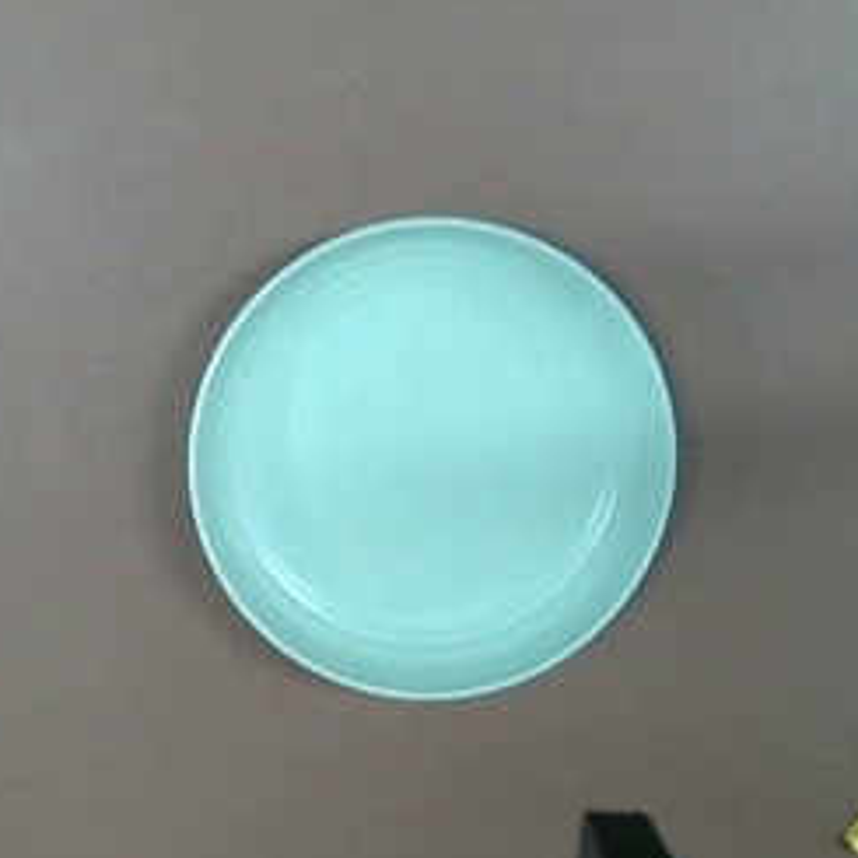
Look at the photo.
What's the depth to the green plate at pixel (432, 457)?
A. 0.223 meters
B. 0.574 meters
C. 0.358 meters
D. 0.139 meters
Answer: B.
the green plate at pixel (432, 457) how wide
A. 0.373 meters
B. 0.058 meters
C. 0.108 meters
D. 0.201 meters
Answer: D.
